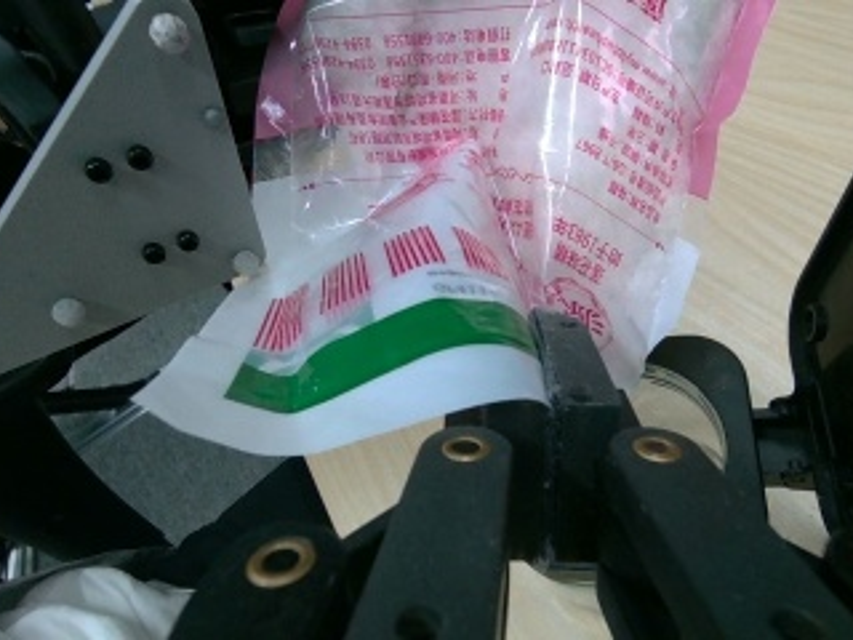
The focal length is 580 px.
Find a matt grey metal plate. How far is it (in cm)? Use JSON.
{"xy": [73, 228], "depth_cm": 10.3}
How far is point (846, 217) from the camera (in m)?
0.135
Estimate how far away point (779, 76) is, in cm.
35.7
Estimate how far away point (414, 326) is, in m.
0.115
